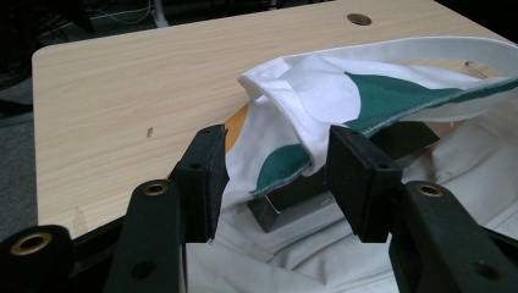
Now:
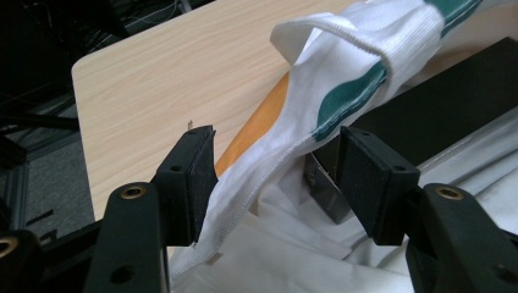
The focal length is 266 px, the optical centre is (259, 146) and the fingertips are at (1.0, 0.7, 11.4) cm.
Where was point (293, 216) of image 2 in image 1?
[230, 224]
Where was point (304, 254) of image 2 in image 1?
[235, 256]
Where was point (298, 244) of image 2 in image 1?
[232, 248]
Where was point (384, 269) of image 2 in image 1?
[295, 271]
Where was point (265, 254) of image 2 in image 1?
[202, 251]
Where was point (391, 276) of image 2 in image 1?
[298, 277]
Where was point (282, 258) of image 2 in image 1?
[216, 255]
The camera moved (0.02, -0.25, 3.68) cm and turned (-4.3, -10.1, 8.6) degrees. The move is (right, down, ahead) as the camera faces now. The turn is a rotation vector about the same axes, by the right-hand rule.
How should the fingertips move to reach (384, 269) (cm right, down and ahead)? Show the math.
In image 1: (295, 271)
Lens distortion: small
Corrected for the turn = (295, 271) rotated by (4.3, 10.1, -8.6) degrees = (360, 242)
Parallax in y = 242 - 269 = -27 px
Pixels from centre = 242 - 146 = 96 px
Depth = (focal length · move down - pixels from centre · move ahead) / parallax = (266 · (-0.25) - 96 · 3.68) / (-27) = (-66.5 - 353.28) / (-27) = -419.78 / (-27) = 15.5 cm
Right of the camera = (x - centre x) · depth / focal length = (384 - 259) · 15.5 / 266 = 7.3 cm
Down from the camera = (y - centre y) · depth / focal length = (269 - 146) · 15.5 / 266 = 7.2 cm
From the fingertips = (right, down, depth) - fingertips = (7.3, 7.2, 15.5) - (1.0, 0.7, 11.4) = (6.3, 6.5, 4.1) cm
Is that point where the fingertips would close? no
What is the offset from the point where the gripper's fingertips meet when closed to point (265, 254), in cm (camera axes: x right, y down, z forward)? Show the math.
In image 1: (202, 251)
Lens distortion: small
Corrected for the turn = (202, 251) rotated by (4.3, 10.1, -8.6) degrees = (265, 231)
Parallax in y = 231 - 254 = -23 px
Pixels from centre = 231 - 146 = 85 px
Depth = (focal length · move down - pixels from centre · move ahead) / parallax = (266 · (-0.25) - 85 · 3.68) / (-23) = (-66.5 - 312.8) / (-23) = -379.3 / (-23) = 16.5 cm
Right of the camera = (x - centre x) · depth / focal length = (265 - 259) · 16.5 / 266 = 0.4 cm
Down from the camera = (y - centre y) · depth / focal length = (254 - 146) · 16.5 / 266 = 6.7 cm
From the fingertips = (right, down, depth) - fingertips = (0.4, 6.7, 16.5) - (1.0, 0.7, 11.4) = (-0.6, 6.0, 5.1) cm
Is that point where the fingertips would close? no
